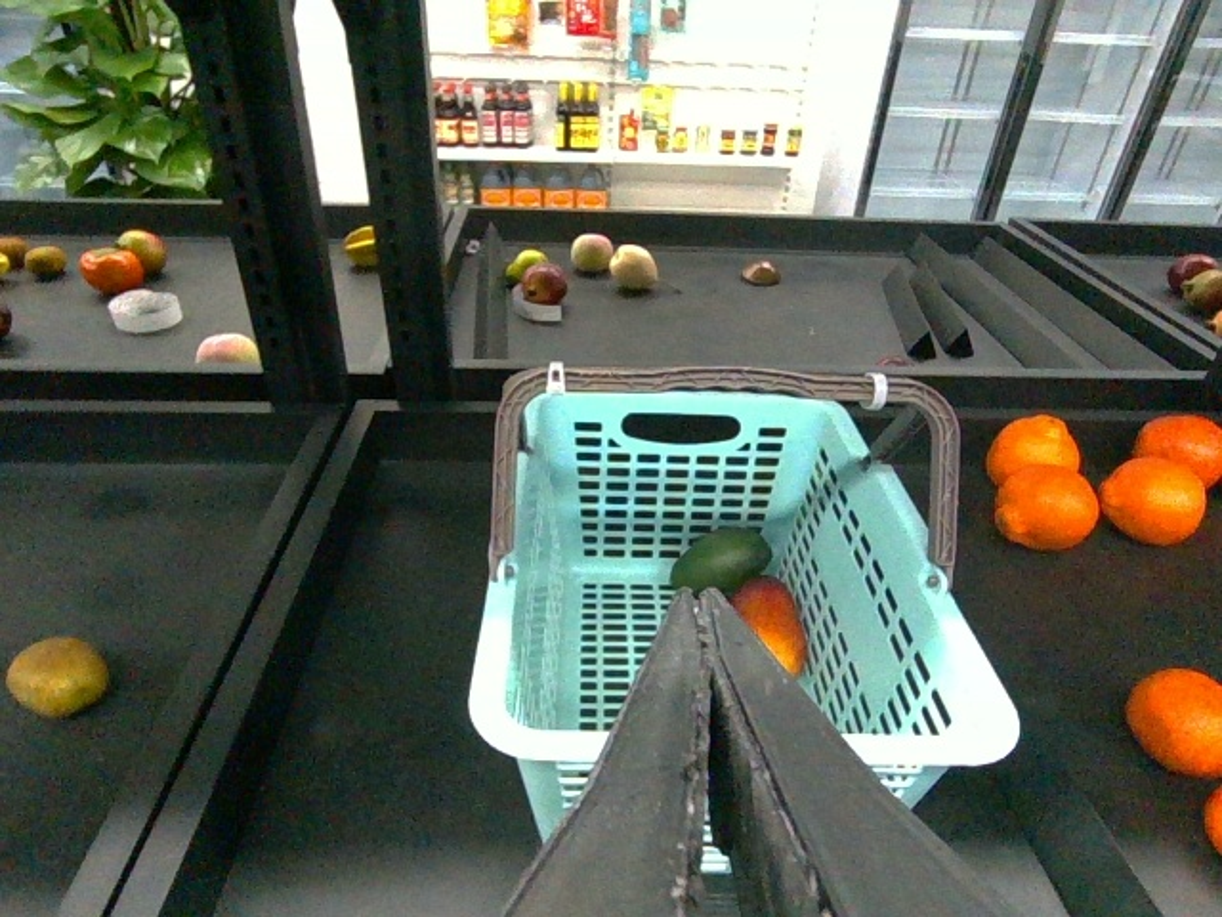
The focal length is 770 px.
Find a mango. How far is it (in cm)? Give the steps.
Position in the image: (770, 621)
Edges: (748, 583), (806, 654)
Apparent size = √((806 − 748)² + (654 − 583)²) = 92 px
Physical size ≈ 7.8 cm
Depth = focal length × physical size / apparent size = 770 × 7.8 / 92 = 65.3 cm
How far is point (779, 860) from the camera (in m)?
0.064
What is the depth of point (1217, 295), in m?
1.394
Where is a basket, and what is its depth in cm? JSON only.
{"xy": [575, 497], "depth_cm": 71.9}
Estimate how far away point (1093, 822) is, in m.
0.514
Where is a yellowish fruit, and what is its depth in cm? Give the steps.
Position in the image: (58, 675)
Edges: (40, 641), (76, 713)
Apparent size = √((76 − 40)² + (713 − 641)²) = 80 px
Physical size ≈ 6.5 cm
Depth = focal length × physical size / apparent size = 770 × 6.5 / 80 = 62.6 cm
